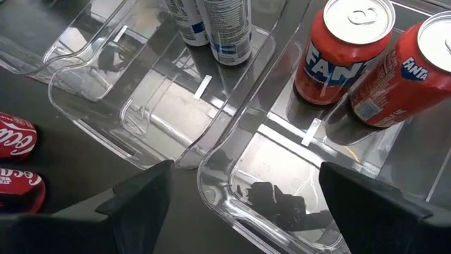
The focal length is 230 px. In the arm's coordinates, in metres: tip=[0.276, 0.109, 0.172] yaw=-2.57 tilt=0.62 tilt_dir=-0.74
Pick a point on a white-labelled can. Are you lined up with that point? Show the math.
White-labelled can: pixel (226, 13)
Where the gripper would land if lowered vertically: (260, 177)
Gap right in the image ~ -0.026 m
Gap up in the image ~ 0.161 m
Image right, in the arm's axes = (cos(yaw), sin(yaw)) = (cos(-2.57), sin(-2.57)) = (-0.841, -0.541)
Image up, in the arm's axes = (-sin(yaw), cos(yaw)) = (0.541, -0.841)
Move = gap right * image right + gap up * image up = -0.026 * (-0.841, -0.541) + 0.161 * (0.541, -0.841) = (0.109, -0.121) m
Target = tip + move = (0.276, 0.109) + (0.109, -0.121) = (0.385, -0.012) m
Length of the move = sqrt(0.109**2 + (-0.121)**2) = 0.163 m
Lined up (within 0.02 m)? 0.163 >= 0.02, so no
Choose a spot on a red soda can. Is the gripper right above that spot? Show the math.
Red soda can: pixel (17, 130)
Where the gripper would land if lowered vertically: (260, 177)
Gap right in the image ~ -0.323 m
Gap up in the image ~ 0.059 m
Image right, in the arm's axes = (cos(yaw), sin(yaw)) = (cos(-2.57), sin(-2.57)) = (-0.841, -0.541)
Image up, in the arm's axes = (-sin(yaw), cos(yaw)) = (0.541, -0.841)
Move = gap right * image right + gap up * image up = -0.323 * (-0.841, -0.541) + 0.059 * (0.541, -0.841) = (0.304, 0.125) m
Target = tip + move = (0.276, 0.109) + (0.304, 0.125) = (0.580, 0.234) m
Length of the move = sqrt(0.304**2 + 0.125**2) = 0.329 m
Lined up (within 0.02 m)? 0.329 >= 0.02, so no
